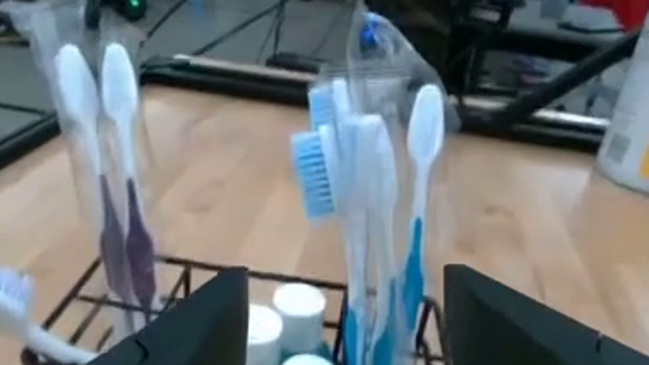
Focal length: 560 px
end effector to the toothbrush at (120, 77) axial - 123 mm
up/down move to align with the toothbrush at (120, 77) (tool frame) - up: 21 mm
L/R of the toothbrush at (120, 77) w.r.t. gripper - left
